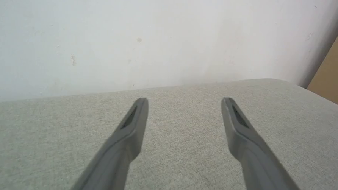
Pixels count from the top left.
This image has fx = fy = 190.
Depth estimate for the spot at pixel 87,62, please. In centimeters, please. Roughly 38.5 cm
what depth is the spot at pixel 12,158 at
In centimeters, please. Roughly 17.4 cm
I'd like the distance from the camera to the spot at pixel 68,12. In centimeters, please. Roughly 31.9 cm
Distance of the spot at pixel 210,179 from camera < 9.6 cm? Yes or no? No
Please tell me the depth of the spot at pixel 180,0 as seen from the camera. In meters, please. Roughly 0.386 m
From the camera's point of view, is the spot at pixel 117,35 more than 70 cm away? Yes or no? No
